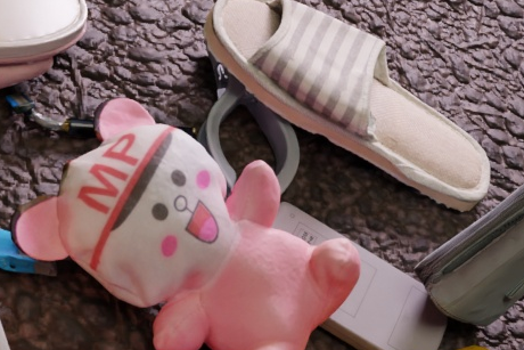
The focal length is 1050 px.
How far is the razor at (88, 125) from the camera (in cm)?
77.0
